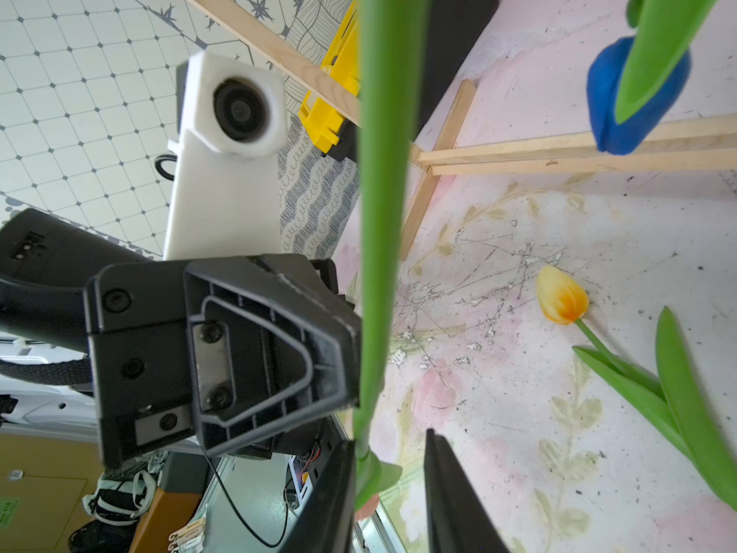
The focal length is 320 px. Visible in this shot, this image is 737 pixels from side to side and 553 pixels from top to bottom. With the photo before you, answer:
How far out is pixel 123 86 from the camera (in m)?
0.551

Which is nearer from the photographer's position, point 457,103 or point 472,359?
point 472,359

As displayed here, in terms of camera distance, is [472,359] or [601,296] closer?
[601,296]

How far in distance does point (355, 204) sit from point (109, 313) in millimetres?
676

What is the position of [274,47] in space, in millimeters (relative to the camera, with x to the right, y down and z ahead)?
(-100, -230, 348)

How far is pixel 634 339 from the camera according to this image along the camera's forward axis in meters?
0.214

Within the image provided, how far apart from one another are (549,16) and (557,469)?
0.489 meters

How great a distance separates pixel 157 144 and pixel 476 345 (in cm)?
61.8

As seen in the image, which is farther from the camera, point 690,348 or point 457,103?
point 457,103

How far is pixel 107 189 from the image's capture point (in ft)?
1.883

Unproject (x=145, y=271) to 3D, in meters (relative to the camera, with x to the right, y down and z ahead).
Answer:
(-0.076, -0.002, 0.115)

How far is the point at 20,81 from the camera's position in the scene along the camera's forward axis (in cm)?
50.5

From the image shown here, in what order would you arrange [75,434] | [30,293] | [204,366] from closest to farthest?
[204,366] → [30,293] → [75,434]

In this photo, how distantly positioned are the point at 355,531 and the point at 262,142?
395 millimetres

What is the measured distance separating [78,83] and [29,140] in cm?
11.0

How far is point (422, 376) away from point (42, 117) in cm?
67.9

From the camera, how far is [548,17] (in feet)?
1.313

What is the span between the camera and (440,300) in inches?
15.25

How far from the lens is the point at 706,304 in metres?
0.189

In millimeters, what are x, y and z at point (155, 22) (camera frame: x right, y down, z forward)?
(-352, -395, 548)

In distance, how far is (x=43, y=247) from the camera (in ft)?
0.518

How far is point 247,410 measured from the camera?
102 mm

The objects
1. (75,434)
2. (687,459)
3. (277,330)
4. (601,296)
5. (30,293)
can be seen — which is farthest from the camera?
(75,434)
